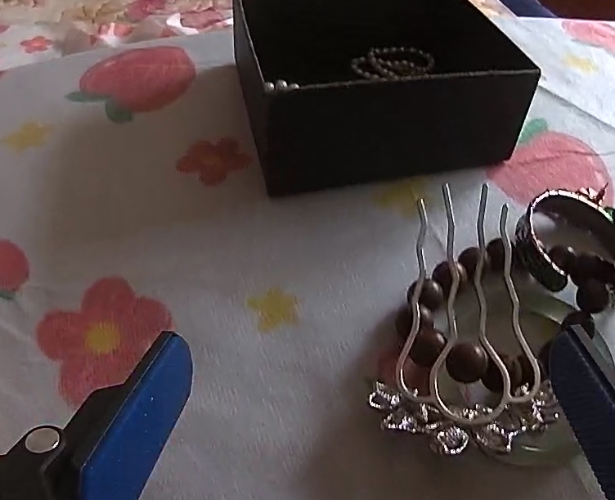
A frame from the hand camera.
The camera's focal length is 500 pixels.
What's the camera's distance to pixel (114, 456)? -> Its depth is about 8.0 centimetres.
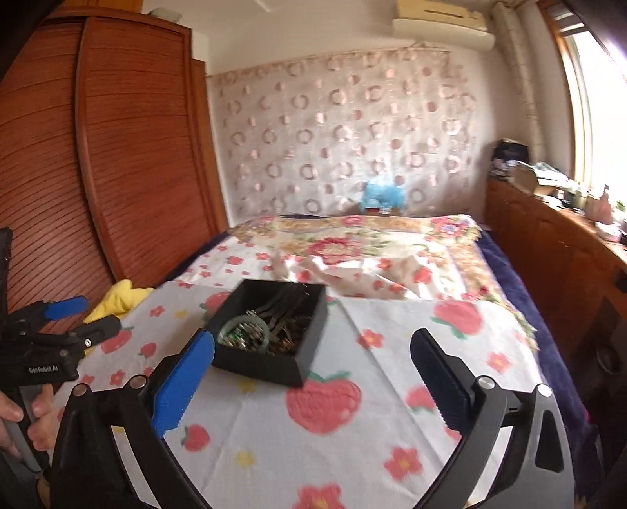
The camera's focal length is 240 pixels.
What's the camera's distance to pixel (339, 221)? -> Its depth is about 141.0 centimetres.
